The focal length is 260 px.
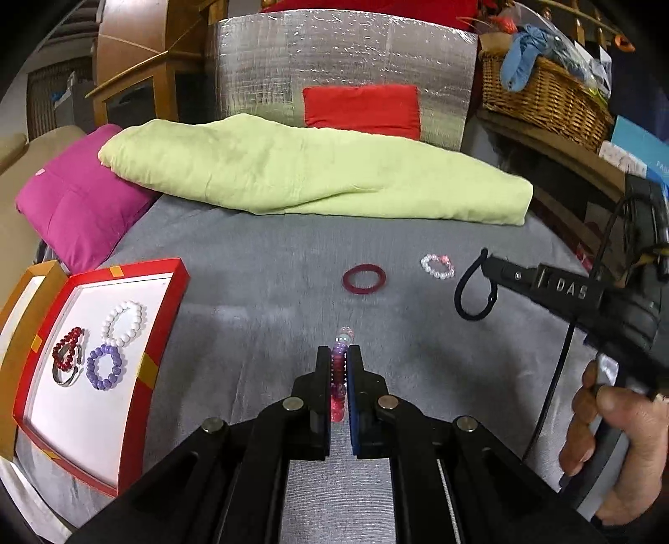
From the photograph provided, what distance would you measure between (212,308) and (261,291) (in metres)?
0.061

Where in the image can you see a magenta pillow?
[80,201]

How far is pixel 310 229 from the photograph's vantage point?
379mm

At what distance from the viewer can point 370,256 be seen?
33.3 centimetres

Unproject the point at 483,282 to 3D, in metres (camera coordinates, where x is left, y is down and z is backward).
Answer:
(-0.202, -0.006, -0.303)

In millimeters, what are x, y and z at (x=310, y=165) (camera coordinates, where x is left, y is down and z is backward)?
(41, -209, -407)

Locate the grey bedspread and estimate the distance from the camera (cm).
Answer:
[259, 293], 28.2 cm

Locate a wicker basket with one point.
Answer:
(544, 101)

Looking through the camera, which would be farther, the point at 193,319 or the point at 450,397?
the point at 193,319

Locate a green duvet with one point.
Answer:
[310, 176]

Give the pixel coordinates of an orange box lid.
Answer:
(17, 318)

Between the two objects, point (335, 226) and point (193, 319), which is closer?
point (193, 319)

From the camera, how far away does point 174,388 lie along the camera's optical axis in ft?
0.620

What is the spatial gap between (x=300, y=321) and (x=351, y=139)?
1.554ft

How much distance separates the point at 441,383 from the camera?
203 millimetres

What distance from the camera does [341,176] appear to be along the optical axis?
402 mm

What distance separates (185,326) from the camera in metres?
0.242

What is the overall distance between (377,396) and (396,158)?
0.477 m

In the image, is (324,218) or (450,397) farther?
(324,218)

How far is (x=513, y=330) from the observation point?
0.247 metres

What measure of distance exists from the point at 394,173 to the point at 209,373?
0.425 meters

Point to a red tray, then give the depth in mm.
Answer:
(165, 335), 218 mm

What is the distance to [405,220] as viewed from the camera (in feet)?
1.349
